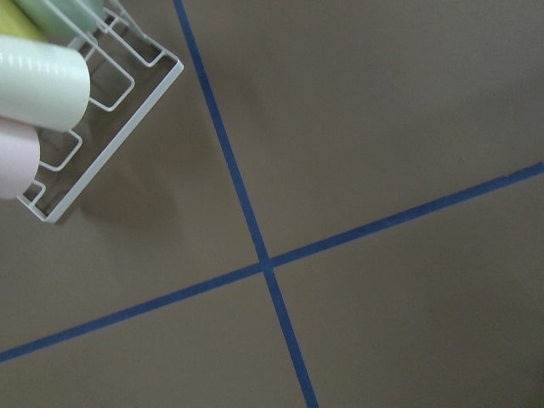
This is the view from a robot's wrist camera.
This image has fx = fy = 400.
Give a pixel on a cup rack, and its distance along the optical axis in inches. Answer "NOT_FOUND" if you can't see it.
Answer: (76, 144), 17 inches
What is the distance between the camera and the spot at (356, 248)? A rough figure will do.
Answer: Roughly 14 inches
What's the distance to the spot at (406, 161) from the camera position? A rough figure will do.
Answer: Roughly 15 inches
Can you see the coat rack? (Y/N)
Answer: N
